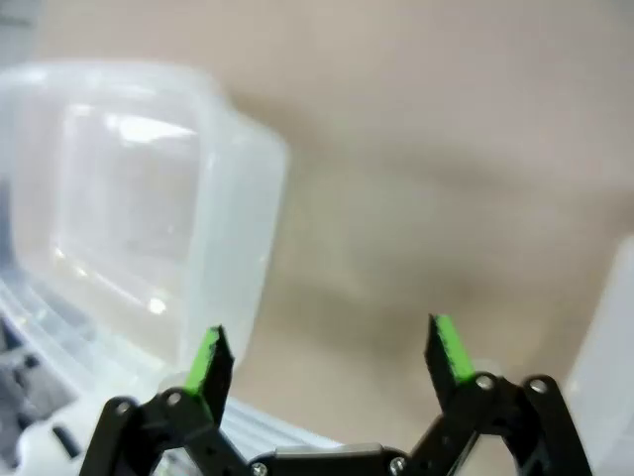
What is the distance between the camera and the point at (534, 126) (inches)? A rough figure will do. That's 7 inches.
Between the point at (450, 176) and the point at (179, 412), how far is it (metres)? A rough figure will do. Looks like 0.17 metres.
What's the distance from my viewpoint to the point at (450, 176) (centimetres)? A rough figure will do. Roughly 19 centimetres from the viewpoint.
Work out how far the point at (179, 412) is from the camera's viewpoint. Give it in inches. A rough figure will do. Somewhere near 3 inches.
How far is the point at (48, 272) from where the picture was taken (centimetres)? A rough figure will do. That's 37 centimetres.
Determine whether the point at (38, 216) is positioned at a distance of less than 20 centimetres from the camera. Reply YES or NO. NO
